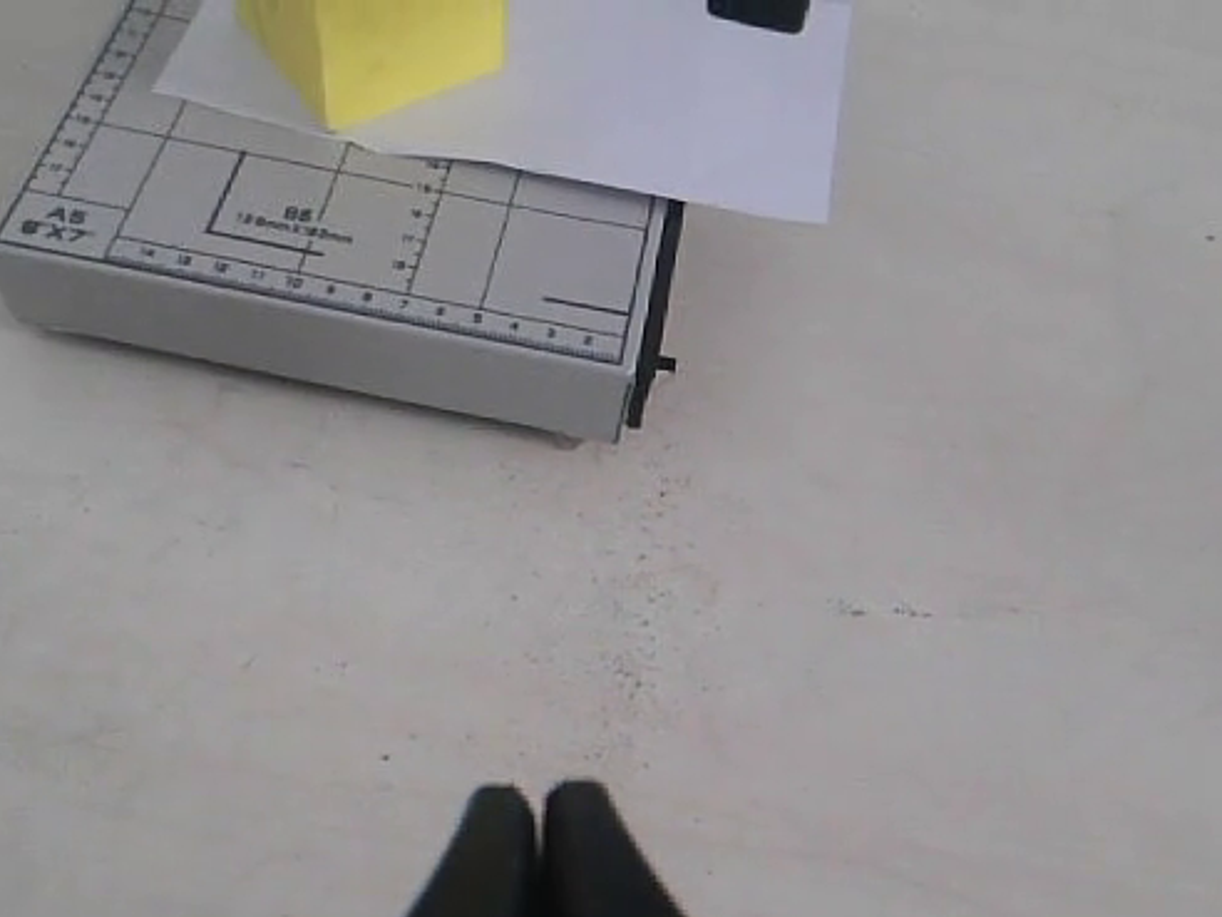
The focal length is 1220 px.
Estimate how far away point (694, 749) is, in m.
0.31
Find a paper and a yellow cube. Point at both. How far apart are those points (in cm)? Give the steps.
Paper: pixel (651, 100), depth ≈ 37.6 cm
Yellow cube: pixel (373, 48), depth ≈ 34.6 cm
Gap across the image ≈ 8.1 cm
Depth gap = 37.6 − 34.6 = 3.0 cm
Straight-line distance = √(gap across the image² + depth gap²) = √(8.1² + 3.0²) = 8.6 cm
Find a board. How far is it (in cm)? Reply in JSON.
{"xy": [326, 274], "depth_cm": 33.3}
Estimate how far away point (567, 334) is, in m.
0.33
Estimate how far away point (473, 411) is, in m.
0.35
